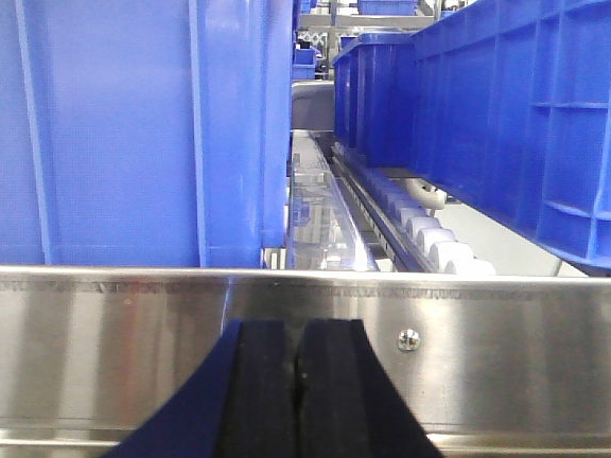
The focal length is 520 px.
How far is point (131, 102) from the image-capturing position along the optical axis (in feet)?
0.741

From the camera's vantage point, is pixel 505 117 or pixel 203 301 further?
pixel 505 117

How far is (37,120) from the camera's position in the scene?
224 mm

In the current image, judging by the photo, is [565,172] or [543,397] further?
[565,172]

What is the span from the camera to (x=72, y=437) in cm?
22.4

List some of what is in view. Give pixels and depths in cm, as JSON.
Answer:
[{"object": "steel shelf rail", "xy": [511, 345], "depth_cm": 22.2}]

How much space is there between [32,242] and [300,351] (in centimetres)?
18.8

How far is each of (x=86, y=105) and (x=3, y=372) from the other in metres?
0.119

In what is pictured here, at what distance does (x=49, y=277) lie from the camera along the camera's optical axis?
0.208 meters

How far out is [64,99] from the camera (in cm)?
22.7

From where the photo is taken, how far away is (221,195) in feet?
0.788

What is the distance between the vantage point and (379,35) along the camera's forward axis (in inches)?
25.30

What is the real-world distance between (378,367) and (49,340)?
165mm

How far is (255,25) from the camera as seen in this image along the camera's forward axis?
0.223m

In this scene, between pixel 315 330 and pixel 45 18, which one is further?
pixel 45 18

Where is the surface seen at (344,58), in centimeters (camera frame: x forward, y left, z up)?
(80.5, -6.0, 26.4)

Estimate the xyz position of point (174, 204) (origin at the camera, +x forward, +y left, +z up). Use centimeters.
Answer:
(24.1, 6.1, 1.2)

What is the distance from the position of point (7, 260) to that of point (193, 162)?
8.7 centimetres
